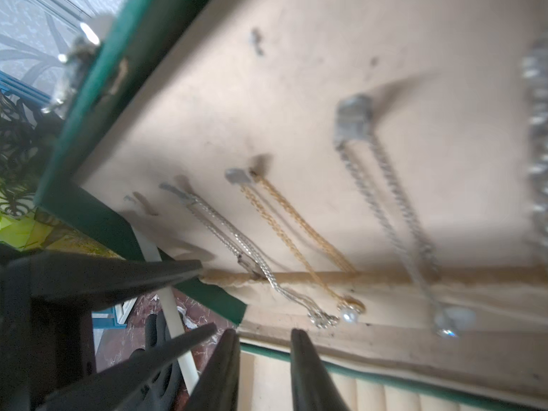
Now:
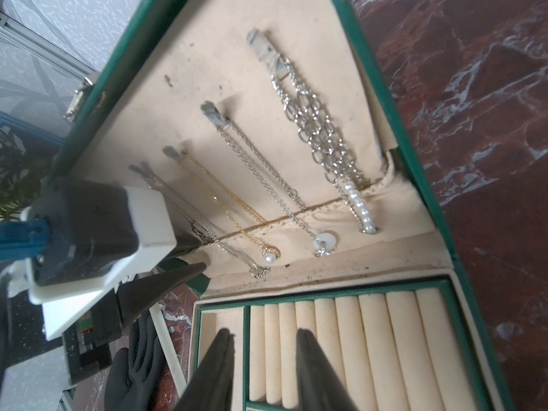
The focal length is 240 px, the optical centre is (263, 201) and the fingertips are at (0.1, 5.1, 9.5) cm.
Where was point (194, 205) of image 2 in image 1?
[248, 237]
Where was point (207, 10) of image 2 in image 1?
out of view
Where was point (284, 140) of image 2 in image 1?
[465, 174]
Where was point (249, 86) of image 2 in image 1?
[448, 66]
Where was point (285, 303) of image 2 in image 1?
[368, 382]
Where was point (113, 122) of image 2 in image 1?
[137, 116]
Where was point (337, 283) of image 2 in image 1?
[475, 387]
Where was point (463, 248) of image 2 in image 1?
out of view
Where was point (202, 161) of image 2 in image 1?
[282, 187]
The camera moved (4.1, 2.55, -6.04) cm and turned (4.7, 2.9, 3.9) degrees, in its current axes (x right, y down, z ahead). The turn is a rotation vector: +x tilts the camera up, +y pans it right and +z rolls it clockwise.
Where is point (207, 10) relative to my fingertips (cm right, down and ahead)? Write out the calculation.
In image 1: out of view, so can't triangulate
Depth ≈ 9.2 cm
Right of the camera ≈ -2.1 cm
Down from the camera ≈ -6.8 cm
Offset = (right, down, depth) − fingertips = (-2.1, -6.8, 9.2) − (0.1, 5.1, 9.5) = (-2.2, -11.9, -0.3) cm
Is that point where the fingertips would close? no
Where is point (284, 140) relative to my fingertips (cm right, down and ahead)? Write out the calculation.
In image 1: (465, 174)
Lens distortion: small
Corrected for the turn = (465, 174) rotated by (-4.7, -2.9, -3.9) degrees = (442, 182)
Shift in x = 442 − 284 = 158 px
Pixels from centre = 442 − 263 = 179 px
Depth = (focal length × move right − pixels from centre × move ahead) ÷ shift = (240 × 4.1 − 179 × (-6.04)) ÷ 158 = (984 − (-1081.16)) ÷ 158 = 2065.16 ÷ 158 = 13.1 cm
Right of the camera ≈ 1.1 cm
Down from the camera ≈ -3.1 cm
Offset = (right, down, depth) − fingertips = (1.1, -3.1, 13.1) − (0.1, 5.1, 9.5) = (1.0, -8.2, 3.6) cm
Is that point where the fingertips would close? no
